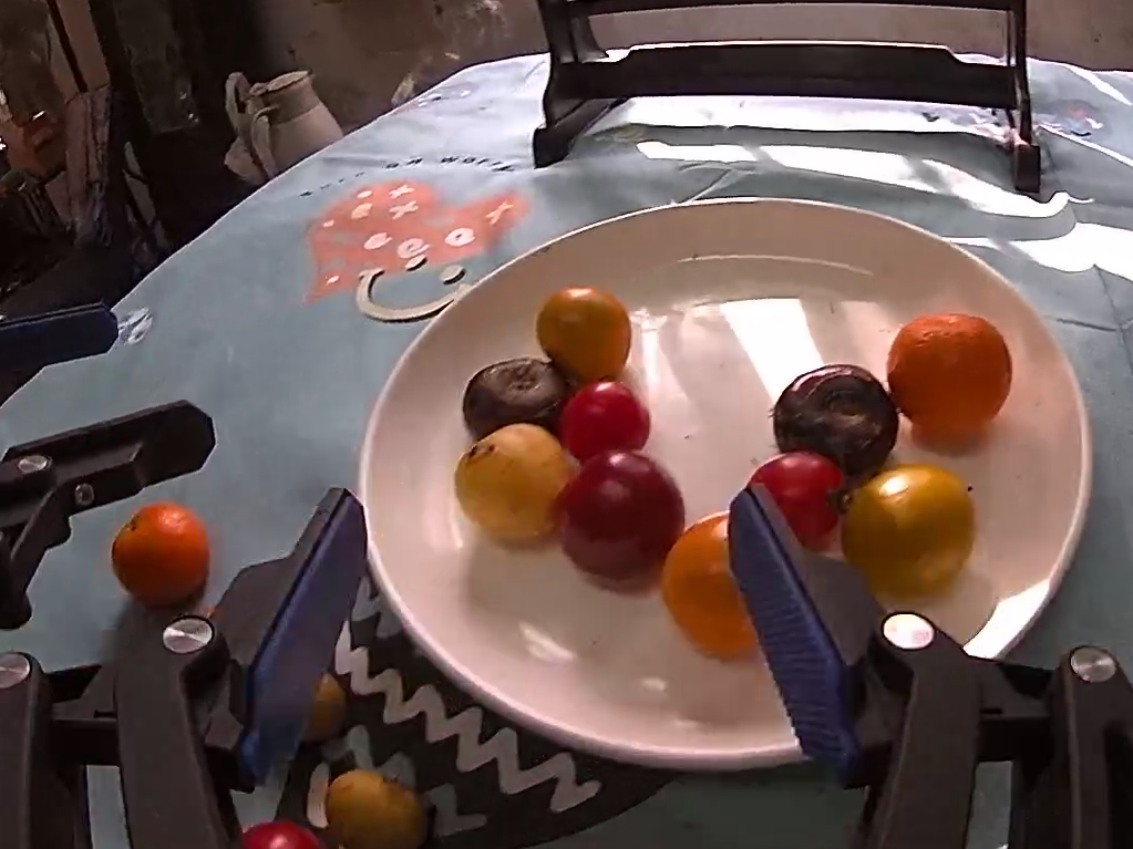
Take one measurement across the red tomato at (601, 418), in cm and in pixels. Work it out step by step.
True size ≈ 3.1 cm
Endpoints: (558, 428), (647, 409)
Apparent size = √((647 − 558)² + (428 − 409)²) = 91 px
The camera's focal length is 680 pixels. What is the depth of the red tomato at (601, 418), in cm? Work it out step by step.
Depth = focal length × true size / apparent size = 680 × 3.1 / 91 = 23.2 cm
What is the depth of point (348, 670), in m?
0.200
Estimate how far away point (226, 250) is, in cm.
46.4
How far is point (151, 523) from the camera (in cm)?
22.9
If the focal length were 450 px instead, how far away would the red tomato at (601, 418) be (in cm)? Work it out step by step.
Depth = focal length × true size / apparent size = 450 × 3.1 / 91 = 15.3 cm
